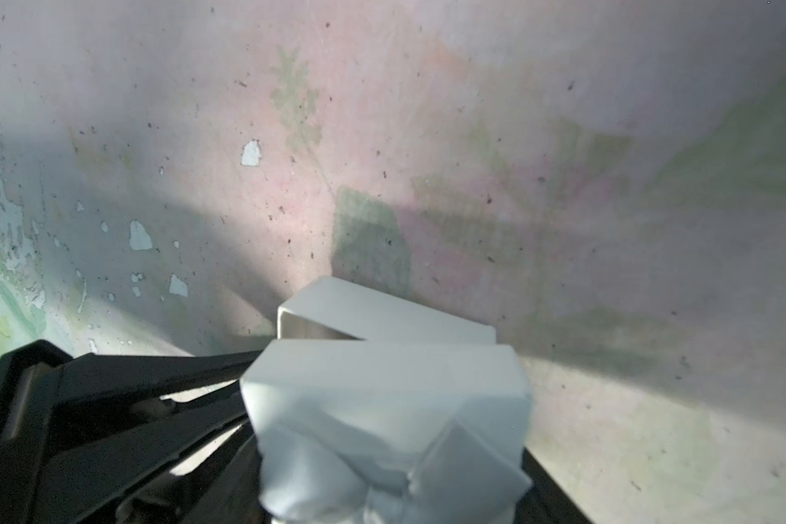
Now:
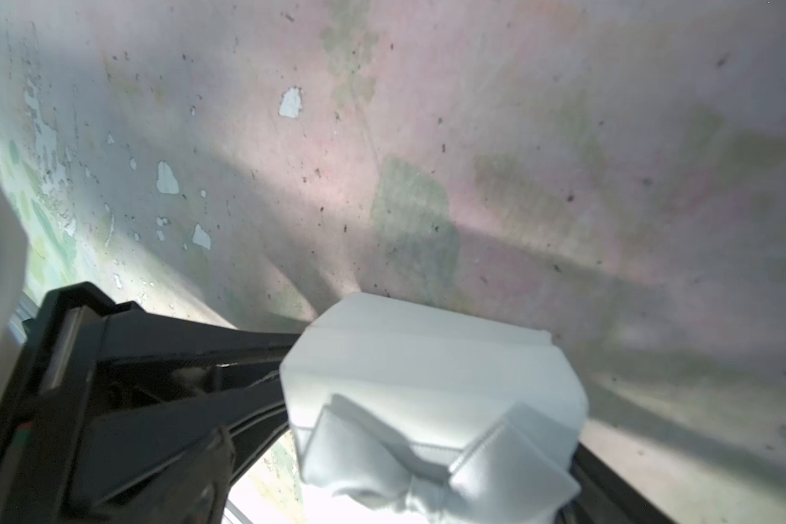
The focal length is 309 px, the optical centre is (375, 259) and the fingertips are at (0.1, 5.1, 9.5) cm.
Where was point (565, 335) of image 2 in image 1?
[508, 315]
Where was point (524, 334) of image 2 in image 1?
[473, 329]
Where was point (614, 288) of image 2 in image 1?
[537, 268]
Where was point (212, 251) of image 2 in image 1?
[190, 298]
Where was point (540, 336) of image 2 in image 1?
[487, 331]
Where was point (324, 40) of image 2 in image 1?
[274, 99]
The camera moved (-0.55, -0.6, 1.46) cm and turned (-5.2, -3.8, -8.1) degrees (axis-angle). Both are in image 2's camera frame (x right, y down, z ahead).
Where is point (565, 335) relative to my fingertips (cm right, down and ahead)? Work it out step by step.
Match in image 1: (508, 315)
Lens distortion: small
Without the rotation = (508, 315) rotated by (5.2, 3.8, 8.1) degrees = (523, 308)
Disparity in x = 523 - 565 = -42 px
Pixels from centre = 523 - 375 = 148 px
Depth = (focal length · move right - pixels from centre · move ahead) / disparity = (309 · (-0.55) - 148 · 1.46) / (-42) = (-169.95 - 216.08) / (-42) = -386.03 / (-42) = 9.2 cm
Right of the camera ≈ 5.7 cm
Down from the camera ≈ 2.1 cm
From the fingertips = (right, down, depth) - fingertips = (5.7, 2.1, 9.2) - (0.1, 5.1, 9.5) = (5.6, -3.0, -0.3) cm
Is that point where the fingertips would close? no
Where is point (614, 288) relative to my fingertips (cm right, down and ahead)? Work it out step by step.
Match in image 1: (537, 268)
Lens distortion: small
Without the rotation = (537, 268) rotated by (5.2, 3.8, 8.1) degrees = (563, 265)
Disparity in x = 563 - 614 = -51 px
Pixels from centre = 563 - 375 = 188 px
Depth = (focal length · move right - pixels from centre · move ahead) / disparity = (309 · (-0.55) - 188 · 1.46) / (-51) = (-169.95 - 274.48) / (-51) = -444.43 / (-51) = 8.7 cm
Right of the camera = (x - centre x) · depth / focal length = (614 - 375) · 8.7 / 309 = 6.7 cm
Down from the camera = (y - centre y) · depth / focal length = (288 - 259) · 8.7 / 309 = 0.8 cm
From the fingertips = (right, down, depth) - fingertips = (6.7, 0.8, 8.7) - (0.1, 5.1, 9.5) = (6.6, -4.3, -0.8) cm
Is that point where the fingertips would close? no
